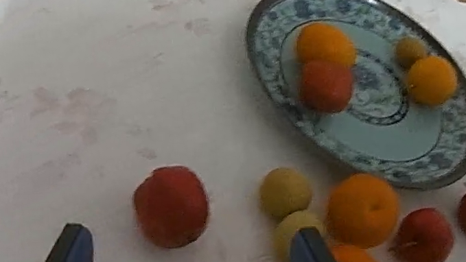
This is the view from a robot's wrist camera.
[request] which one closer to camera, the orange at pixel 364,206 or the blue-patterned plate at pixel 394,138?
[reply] The orange
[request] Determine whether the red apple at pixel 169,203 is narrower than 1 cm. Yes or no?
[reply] No
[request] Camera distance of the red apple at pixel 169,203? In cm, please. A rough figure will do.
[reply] Approx. 16 cm
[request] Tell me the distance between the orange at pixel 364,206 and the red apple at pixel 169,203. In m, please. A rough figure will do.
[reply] Approx. 0.09 m
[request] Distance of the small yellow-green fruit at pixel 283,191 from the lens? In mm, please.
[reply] Approx. 187 mm
